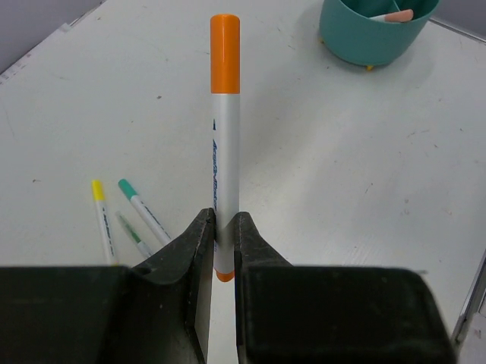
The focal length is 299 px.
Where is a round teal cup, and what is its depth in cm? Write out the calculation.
Position in the image: (370, 34)
Endpoints: (320, 34), (417, 34)
Span in pixels = 417 - 320 = 97 px
Real span ≈ 13.2 cm
Depth = focal length · real span / span in pixels = 299 · 13.2 / 97 = 40.7 cm
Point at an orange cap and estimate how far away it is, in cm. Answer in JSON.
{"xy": [225, 57], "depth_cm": 11.9}
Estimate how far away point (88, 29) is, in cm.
50.2
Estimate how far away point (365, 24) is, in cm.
38.4
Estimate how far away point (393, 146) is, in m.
0.417
